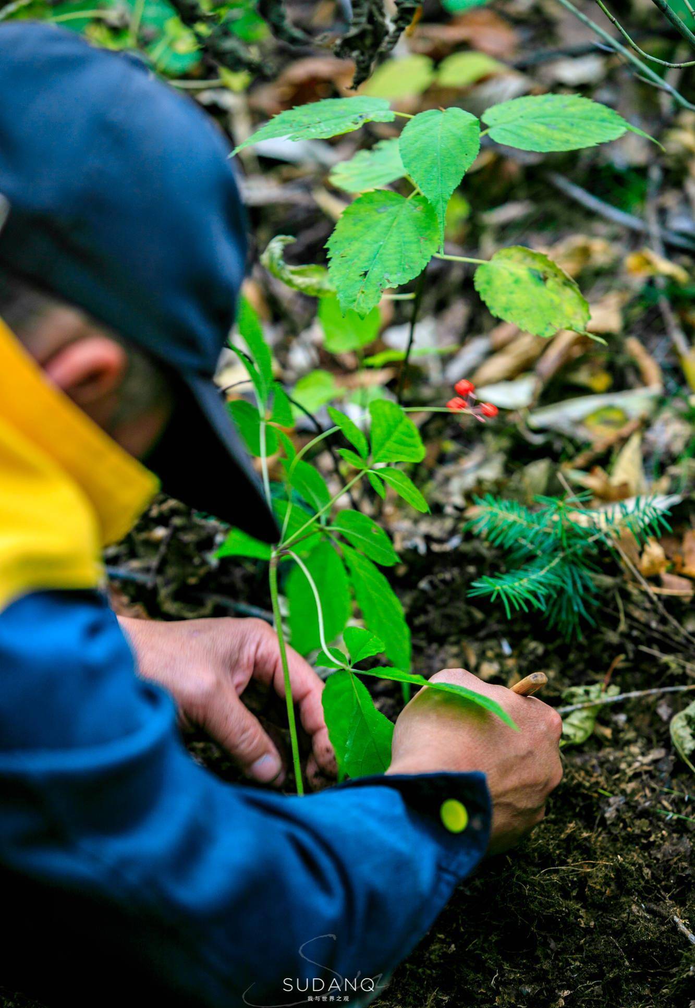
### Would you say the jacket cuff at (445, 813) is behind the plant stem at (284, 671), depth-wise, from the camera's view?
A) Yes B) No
B)

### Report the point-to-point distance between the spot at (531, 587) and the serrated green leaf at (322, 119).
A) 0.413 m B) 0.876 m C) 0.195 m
A)

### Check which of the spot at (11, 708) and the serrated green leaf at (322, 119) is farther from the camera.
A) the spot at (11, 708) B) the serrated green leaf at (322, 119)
B)

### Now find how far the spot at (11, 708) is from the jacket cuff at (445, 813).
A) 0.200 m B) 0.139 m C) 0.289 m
C)

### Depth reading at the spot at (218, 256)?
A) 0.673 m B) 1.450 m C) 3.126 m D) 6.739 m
A)

